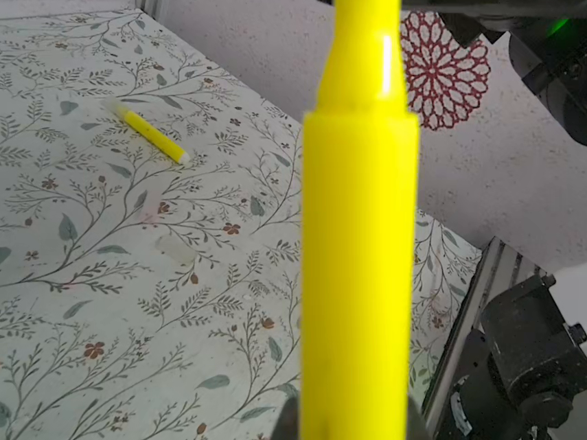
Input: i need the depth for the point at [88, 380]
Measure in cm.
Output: 37.8
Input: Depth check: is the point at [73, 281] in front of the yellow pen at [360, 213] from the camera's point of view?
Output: no
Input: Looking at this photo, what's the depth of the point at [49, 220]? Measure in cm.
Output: 46.2
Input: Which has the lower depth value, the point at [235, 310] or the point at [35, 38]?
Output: point at [235, 310]
